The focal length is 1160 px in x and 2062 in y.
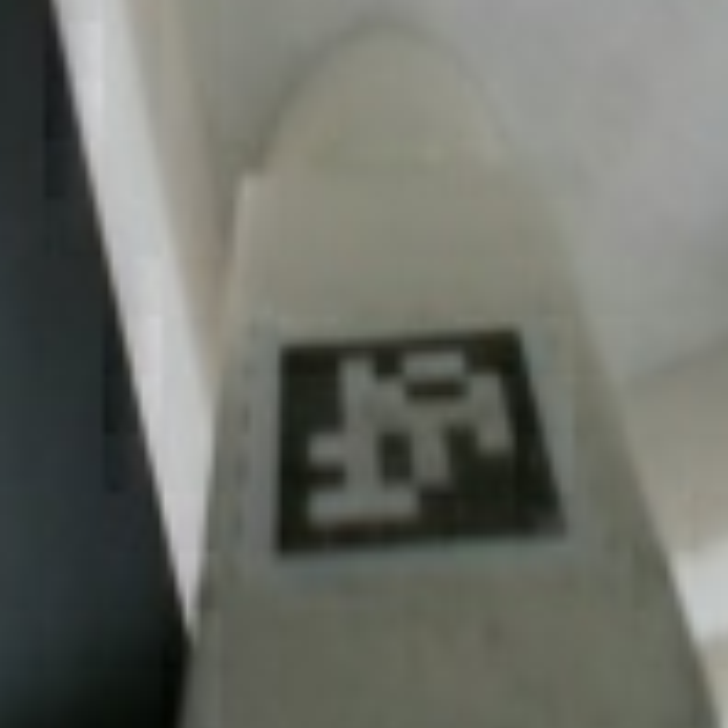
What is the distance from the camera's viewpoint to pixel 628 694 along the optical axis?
67 mm

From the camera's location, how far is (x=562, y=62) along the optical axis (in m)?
0.140

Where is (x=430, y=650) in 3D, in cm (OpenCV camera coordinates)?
(0.4, 1.0, 7.0)

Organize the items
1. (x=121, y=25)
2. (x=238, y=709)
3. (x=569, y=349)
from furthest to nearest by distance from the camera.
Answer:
(x=121, y=25) > (x=569, y=349) > (x=238, y=709)

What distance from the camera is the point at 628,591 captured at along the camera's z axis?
73mm

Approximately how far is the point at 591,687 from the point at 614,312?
8.3 centimetres

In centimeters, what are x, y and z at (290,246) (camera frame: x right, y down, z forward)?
(-0.6, -0.6, 9.8)

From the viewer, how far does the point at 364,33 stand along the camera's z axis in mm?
139

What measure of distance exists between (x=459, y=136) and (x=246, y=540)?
6.8cm

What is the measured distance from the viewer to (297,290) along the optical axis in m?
0.094

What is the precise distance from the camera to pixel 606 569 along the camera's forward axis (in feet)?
0.242

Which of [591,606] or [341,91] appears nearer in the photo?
[591,606]

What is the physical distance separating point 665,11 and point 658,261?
18mm

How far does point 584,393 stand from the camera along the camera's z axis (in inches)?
3.34

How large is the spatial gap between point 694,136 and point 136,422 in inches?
2.90

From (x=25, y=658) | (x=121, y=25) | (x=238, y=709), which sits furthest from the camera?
(x=25, y=658)

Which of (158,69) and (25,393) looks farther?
(25,393)

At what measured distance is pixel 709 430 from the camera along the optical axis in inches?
5.50

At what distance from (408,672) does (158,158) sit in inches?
2.20

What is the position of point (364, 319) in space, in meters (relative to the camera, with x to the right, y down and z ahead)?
(0.000, -0.002, 0.091)

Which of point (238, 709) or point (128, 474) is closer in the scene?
point (238, 709)

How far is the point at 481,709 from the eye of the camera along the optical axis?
0.067m

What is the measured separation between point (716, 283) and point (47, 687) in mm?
93
